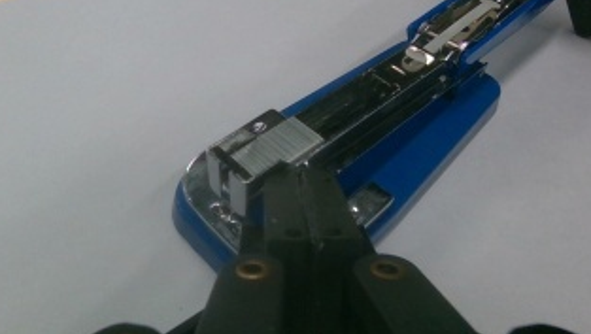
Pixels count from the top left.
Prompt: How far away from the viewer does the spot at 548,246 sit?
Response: It's roughly 13.7 centimeters from the lens.

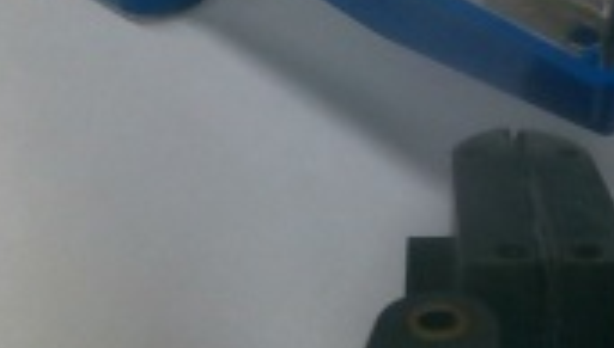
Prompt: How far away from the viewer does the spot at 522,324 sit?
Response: It's roughly 7.2 centimeters from the lens.

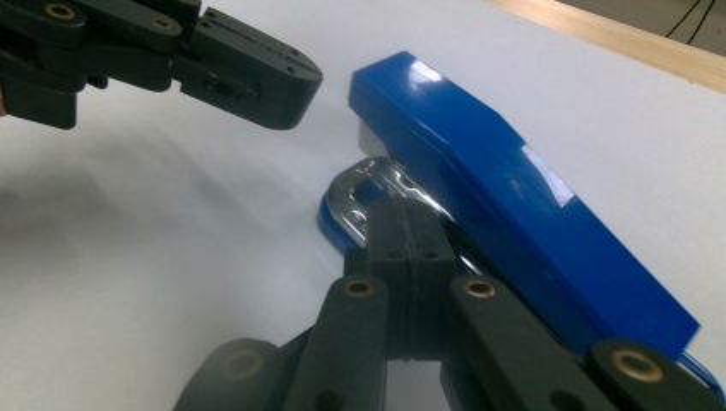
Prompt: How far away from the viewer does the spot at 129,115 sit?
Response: It's roughly 19.8 centimeters from the lens.

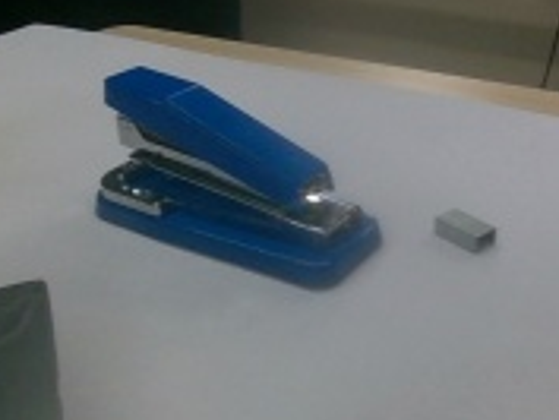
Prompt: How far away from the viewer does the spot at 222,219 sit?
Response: It's roughly 29.5 centimeters from the lens.

